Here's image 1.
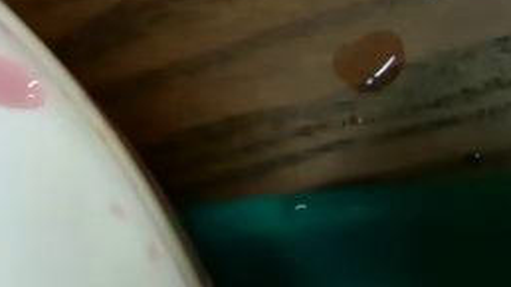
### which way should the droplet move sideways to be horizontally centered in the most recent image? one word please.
Left.

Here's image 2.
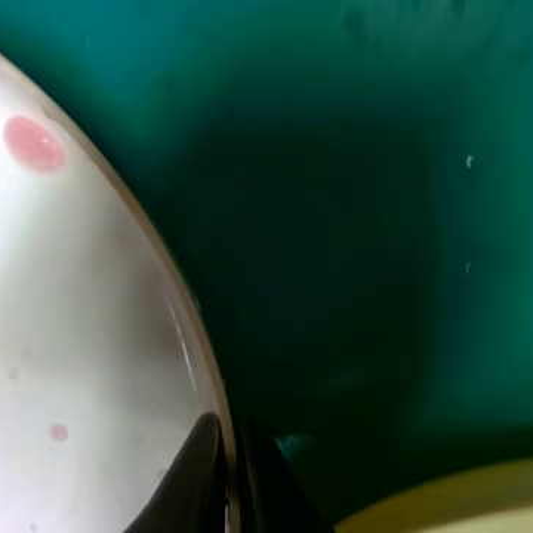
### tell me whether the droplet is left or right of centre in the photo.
Left.

